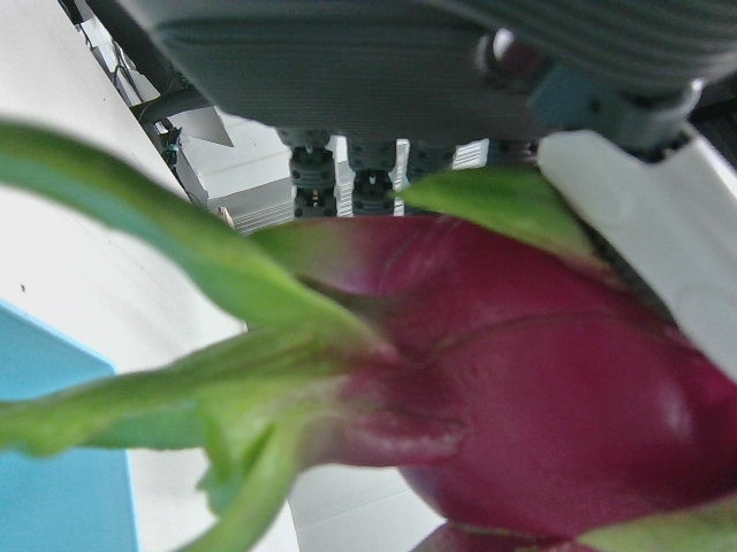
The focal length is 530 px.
Need the closer of the point at (76, 276) and the point at (369, 23) to the camera.
Answer: the point at (369, 23)
